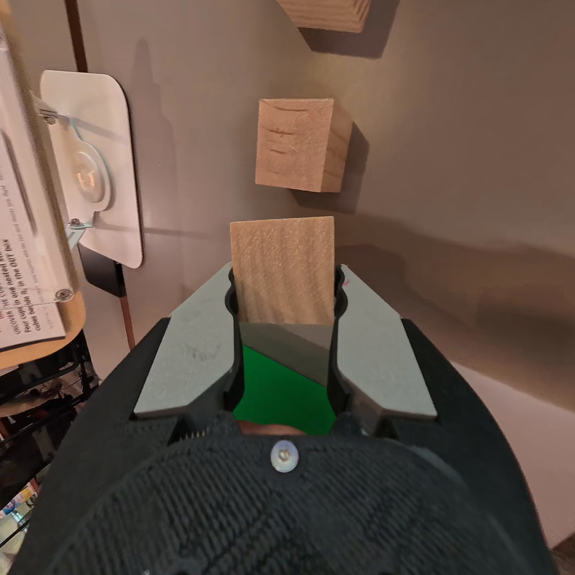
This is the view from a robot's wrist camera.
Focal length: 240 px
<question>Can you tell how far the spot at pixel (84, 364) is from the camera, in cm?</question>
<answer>264.1 cm.</answer>
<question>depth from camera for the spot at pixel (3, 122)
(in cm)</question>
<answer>17.4 cm.</answer>
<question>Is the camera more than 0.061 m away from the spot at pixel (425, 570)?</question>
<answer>No.</answer>
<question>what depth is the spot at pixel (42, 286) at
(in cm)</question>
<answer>22.8 cm.</answer>
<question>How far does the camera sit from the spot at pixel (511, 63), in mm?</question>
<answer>136 mm.</answer>
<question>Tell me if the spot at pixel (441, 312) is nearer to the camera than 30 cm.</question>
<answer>Yes.</answer>
